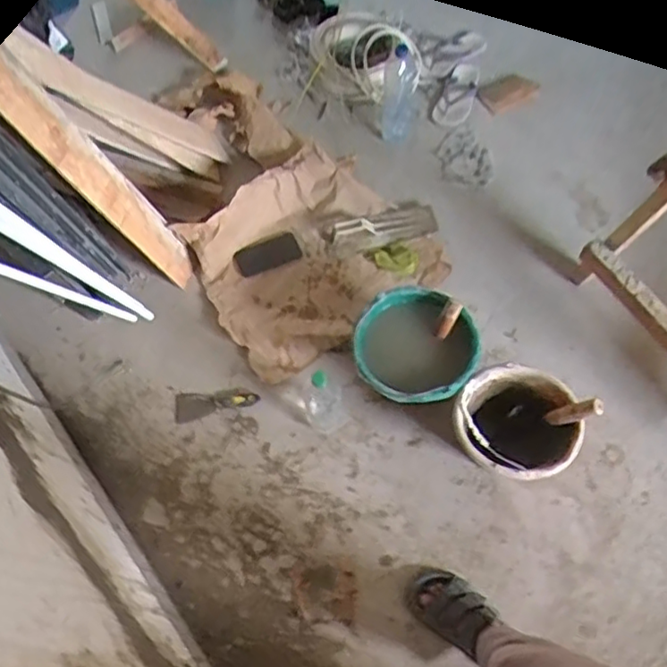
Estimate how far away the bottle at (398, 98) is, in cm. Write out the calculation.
Opposite edges: (403, 43), (393, 142)
Physical size ~ 26.1 cm
Apparent size = sqrt((403 - 393)**2 + (142 - 43)**2) = 100 px
Focal length ~ 640 px
Distance from the camera = focal length * physical size / apparent size = 640 * 26.1 / 100 = 167.0 cm
